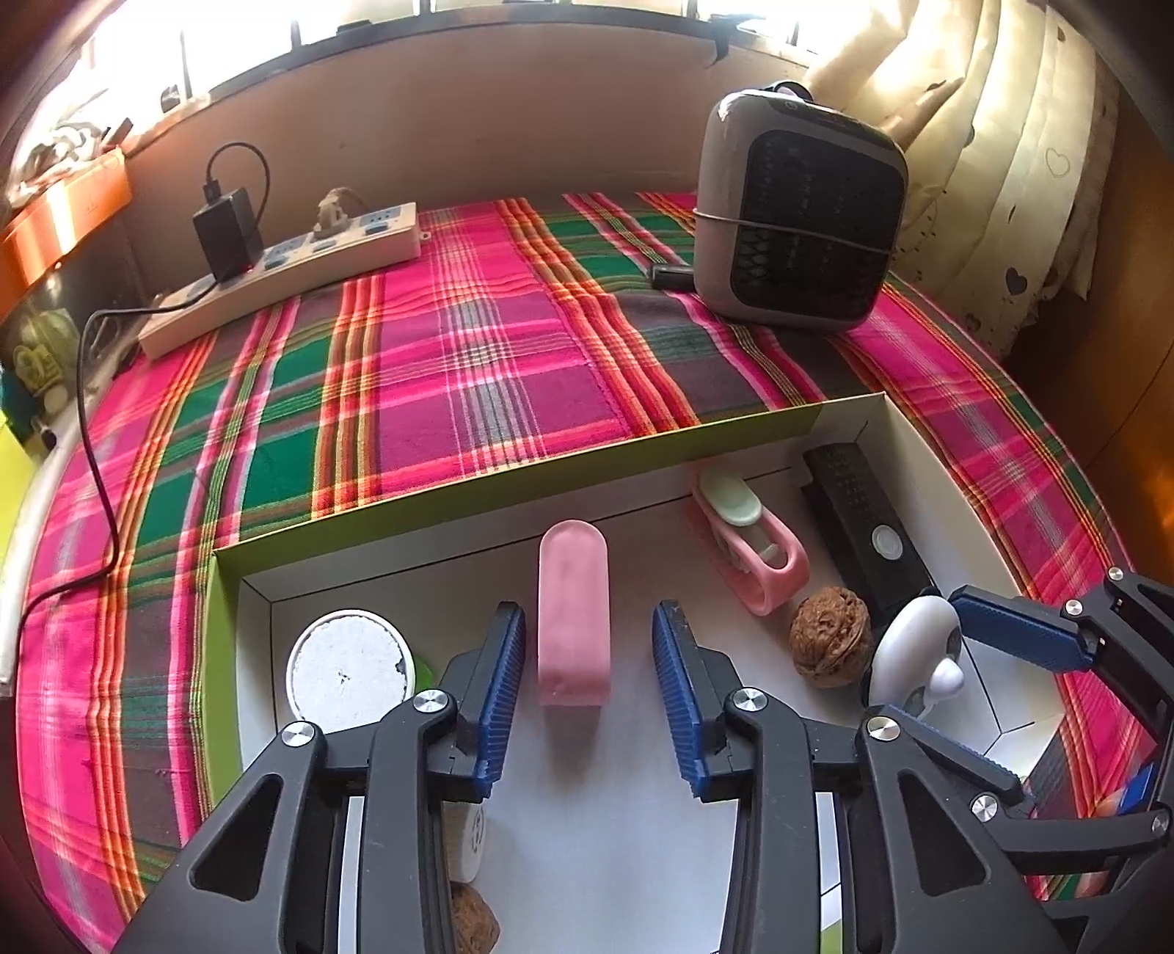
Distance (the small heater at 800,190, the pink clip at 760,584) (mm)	181
